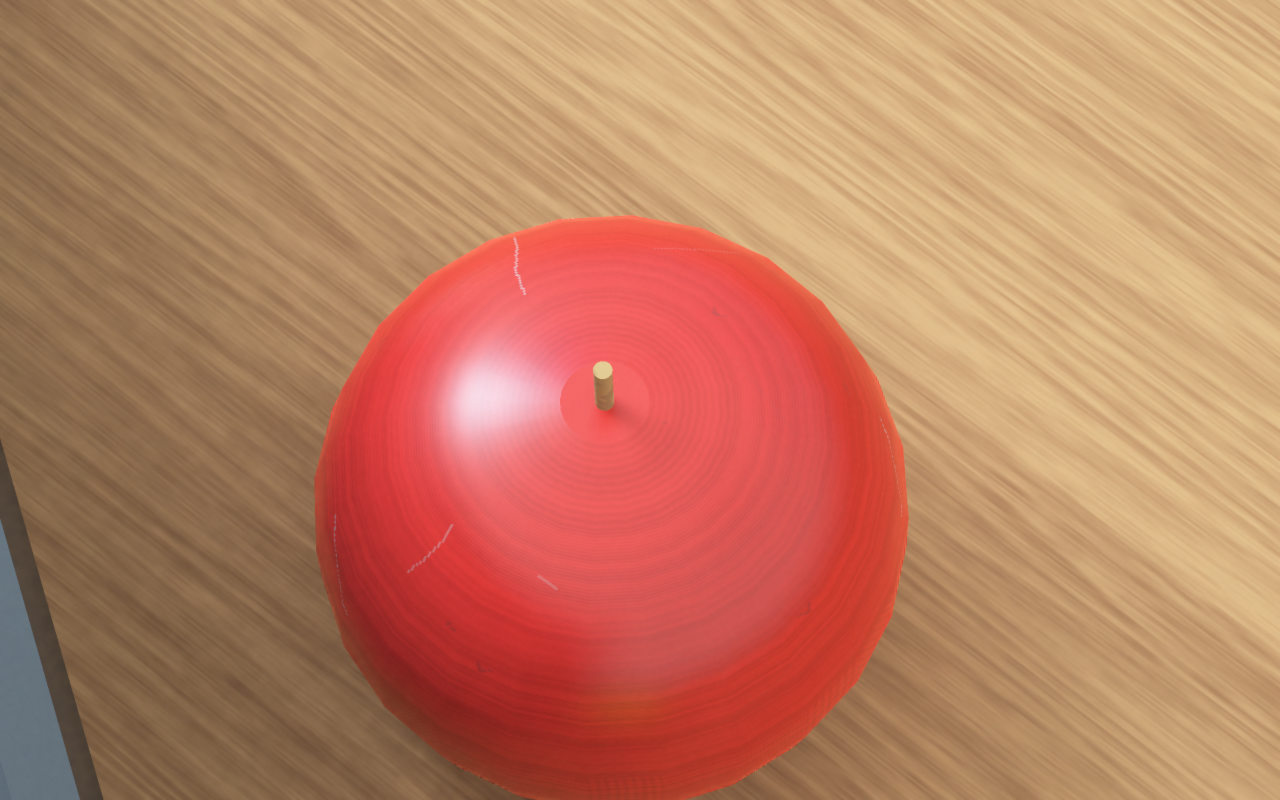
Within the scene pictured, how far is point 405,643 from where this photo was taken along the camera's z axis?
2.160 ft

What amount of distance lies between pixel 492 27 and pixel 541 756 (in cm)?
14.2

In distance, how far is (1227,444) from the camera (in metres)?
0.73

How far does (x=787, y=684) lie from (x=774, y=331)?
4.7cm

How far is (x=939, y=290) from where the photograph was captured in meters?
0.74

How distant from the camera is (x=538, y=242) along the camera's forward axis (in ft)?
2.20

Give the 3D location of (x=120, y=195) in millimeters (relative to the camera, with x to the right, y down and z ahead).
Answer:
(-78, -31, 747)

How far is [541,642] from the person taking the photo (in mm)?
648

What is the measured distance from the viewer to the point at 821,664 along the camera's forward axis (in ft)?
2.17

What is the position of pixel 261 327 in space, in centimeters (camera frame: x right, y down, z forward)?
(-5.6, -1.1, 73.7)

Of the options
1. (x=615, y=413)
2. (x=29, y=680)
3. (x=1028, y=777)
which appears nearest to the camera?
(x=29, y=680)

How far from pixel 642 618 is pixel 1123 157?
0.14m

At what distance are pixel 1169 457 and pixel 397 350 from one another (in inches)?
4.97

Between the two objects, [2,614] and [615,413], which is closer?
[2,614]

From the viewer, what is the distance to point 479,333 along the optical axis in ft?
2.16

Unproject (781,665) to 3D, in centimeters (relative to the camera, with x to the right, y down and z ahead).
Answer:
(1.9, 3.5, 65.6)

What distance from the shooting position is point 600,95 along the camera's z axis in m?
0.75

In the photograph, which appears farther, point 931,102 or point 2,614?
point 931,102

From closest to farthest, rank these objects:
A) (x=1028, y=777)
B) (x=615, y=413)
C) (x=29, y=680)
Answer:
(x=29, y=680), (x=615, y=413), (x=1028, y=777)

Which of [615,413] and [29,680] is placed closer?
[29,680]

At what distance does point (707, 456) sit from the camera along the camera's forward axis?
648 millimetres
